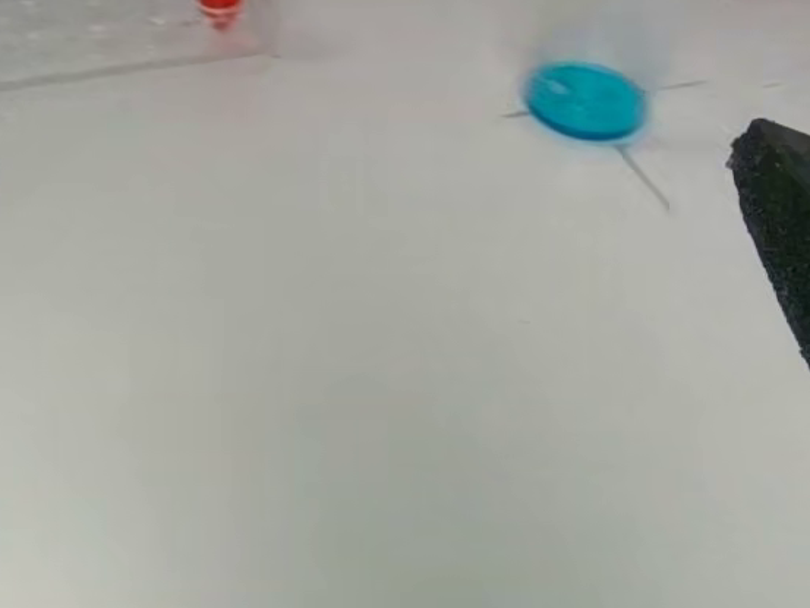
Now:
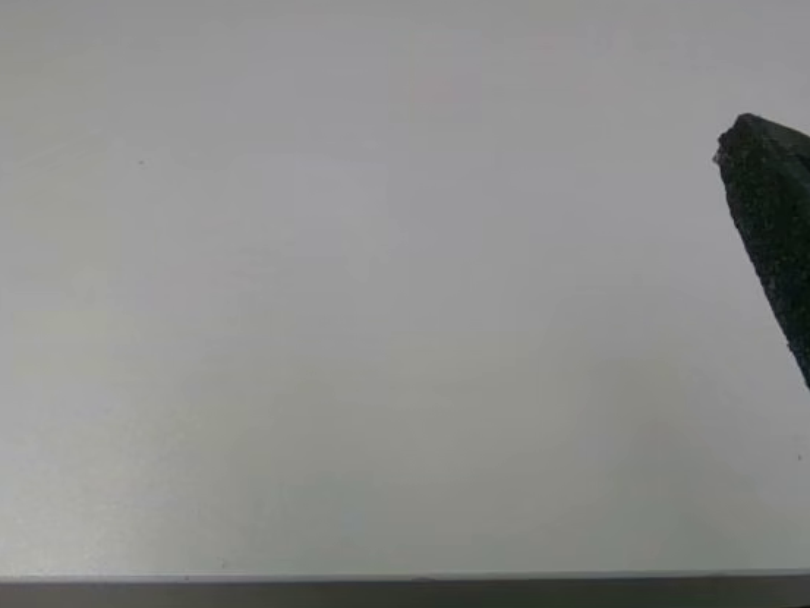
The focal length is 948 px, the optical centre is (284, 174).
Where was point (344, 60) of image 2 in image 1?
[84, 373]
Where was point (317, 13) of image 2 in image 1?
[52, 316]
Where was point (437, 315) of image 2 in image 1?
out of view
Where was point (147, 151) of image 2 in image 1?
out of view
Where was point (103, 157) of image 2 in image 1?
out of view
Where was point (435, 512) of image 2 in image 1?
out of view
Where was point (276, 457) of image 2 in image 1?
out of view
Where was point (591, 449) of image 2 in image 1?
out of view
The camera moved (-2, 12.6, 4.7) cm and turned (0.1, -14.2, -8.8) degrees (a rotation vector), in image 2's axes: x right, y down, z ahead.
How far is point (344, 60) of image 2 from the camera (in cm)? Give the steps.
Same point in image 1: (84, 373)
Lens distortion: small
Corrected for the turn = (84, 373) rotated by (-0.1, 14.2, 8.8) degrees = (294, 355)
Disparity in y = 355 - 60 = 295 px
Pixels from centre = 355 - 174 = 181 px
Depth = (focal length × move down - pixels from centre × move ahead) / disparity = (948 × 12.6 - 181 × 4.7) / 295 = (11944.8 - 850.7) / 295 = 11094.1 / 295 = 37.6 cm
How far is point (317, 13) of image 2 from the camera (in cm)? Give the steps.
Same point in image 1: (52, 316)
Lens distortion: small
Corrected for the turn = (52, 316) rotated by (-0.1, 14.2, 8.8) degrees = (272, 295)
Disparity in y = 295 - 13 = 282 px
Pixels from centre = 295 - 174 = 121 px
Depth = (focal length × move down - pixels from centre × move ahead) / disparity = (948 × 12.6 - 121 × 4.7) / 282 = (11944.8 - 568.7) / 282 = 11376.1 / 282 = 40.3 cm
